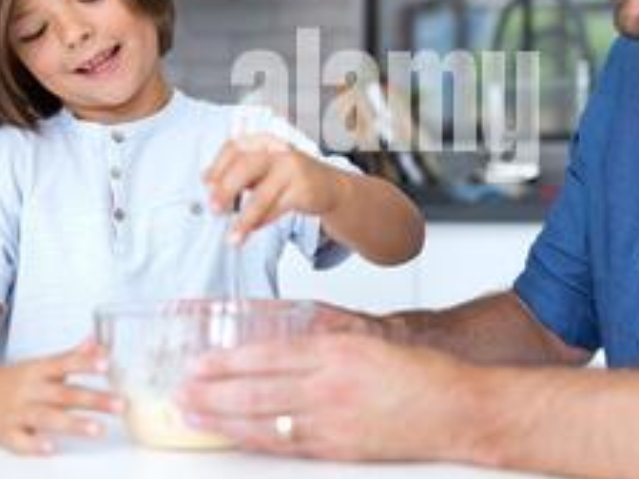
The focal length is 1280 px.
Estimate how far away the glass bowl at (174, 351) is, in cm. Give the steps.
Edge pixels: (96, 319), (312, 317)
Physical size ≈ 14.2 cm
Size in the image = sqrt((312 - 96)^2 + (319 - 317)^2) = 216 px
Distance from the camera = focal length * physical size / size in the image = 1280 * 14.2 / 216 = 84.1 cm
